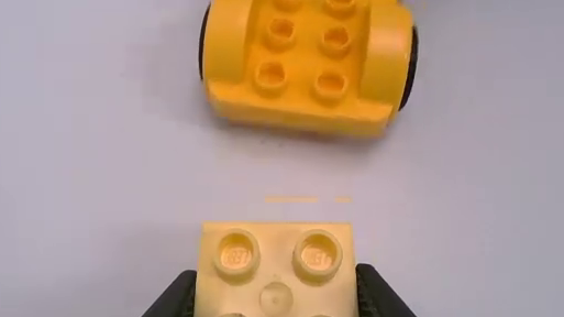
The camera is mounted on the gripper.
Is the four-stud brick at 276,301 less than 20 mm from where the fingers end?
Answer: Yes
